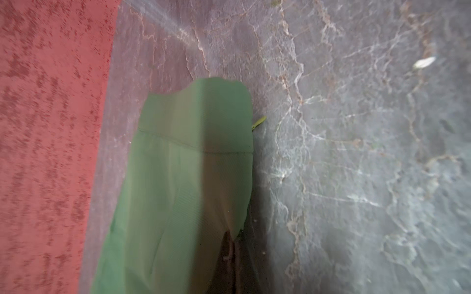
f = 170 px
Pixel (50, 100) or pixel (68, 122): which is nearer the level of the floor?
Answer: Pixel (68, 122)
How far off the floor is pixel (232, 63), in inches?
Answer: ~0 inches
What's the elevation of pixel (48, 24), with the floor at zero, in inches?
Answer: ~4 inches
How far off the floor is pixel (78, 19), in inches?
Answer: ~2 inches
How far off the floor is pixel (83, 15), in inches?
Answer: ~2 inches
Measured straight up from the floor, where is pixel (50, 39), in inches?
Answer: ~3 inches
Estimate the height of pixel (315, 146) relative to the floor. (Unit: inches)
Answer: ~0 inches
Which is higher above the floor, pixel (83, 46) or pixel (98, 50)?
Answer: Pixel (83, 46)
